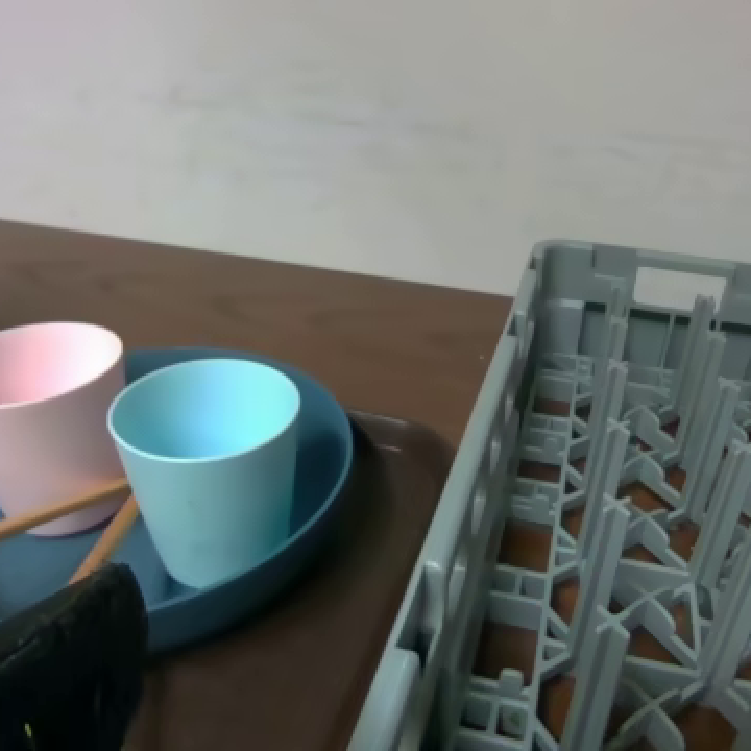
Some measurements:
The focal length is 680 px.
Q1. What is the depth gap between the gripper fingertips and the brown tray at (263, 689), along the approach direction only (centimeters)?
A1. 11.9cm forward.

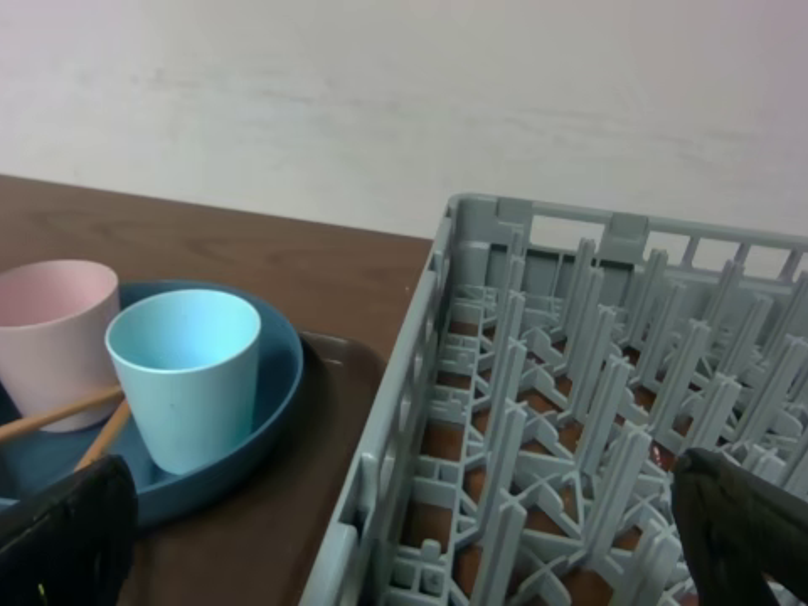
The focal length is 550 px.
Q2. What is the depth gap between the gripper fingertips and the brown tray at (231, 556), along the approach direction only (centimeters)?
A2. 11.9cm forward.

